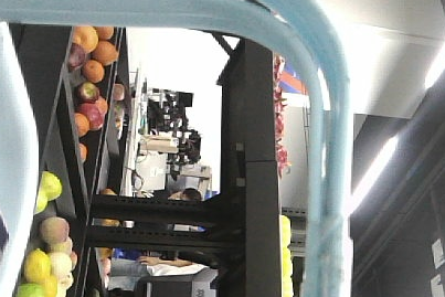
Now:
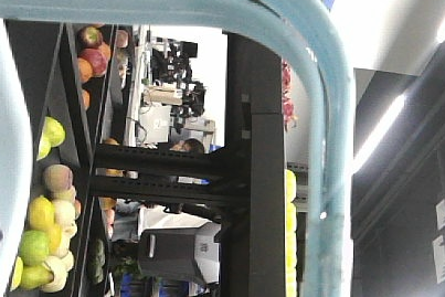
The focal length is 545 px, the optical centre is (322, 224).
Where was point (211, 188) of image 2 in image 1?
[207, 235]
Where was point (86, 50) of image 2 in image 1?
[83, 104]
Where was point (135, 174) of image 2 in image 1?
[131, 224]
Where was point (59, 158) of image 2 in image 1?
[55, 211]
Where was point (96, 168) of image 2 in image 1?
[93, 219]
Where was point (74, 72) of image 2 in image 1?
[71, 126]
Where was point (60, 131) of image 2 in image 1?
[57, 185]
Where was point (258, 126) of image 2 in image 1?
[253, 173]
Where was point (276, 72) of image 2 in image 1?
[269, 120]
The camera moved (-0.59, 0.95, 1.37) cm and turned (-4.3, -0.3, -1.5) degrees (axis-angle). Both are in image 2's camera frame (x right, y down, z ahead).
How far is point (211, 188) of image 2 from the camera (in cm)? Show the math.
Match in image 1: (207, 235)
Lens distortion: small
Without the rotation = (207, 235) rotated by (4.3, 0.3, 1.5) degrees = (210, 191)
Parallax in y = 191 - 188 = 3 px, too small to triangulate
Depth ≈ 191.3 cm
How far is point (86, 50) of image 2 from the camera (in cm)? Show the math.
Match in image 1: (83, 104)
Lens distortion: small
Without the rotation = (83, 104) rotated by (4.3, 0.3, 1.5) degrees = (85, 54)
Parallax in y = 54 - 50 = 4 px, too small to triangulate
Depth ≈ 180.9 cm
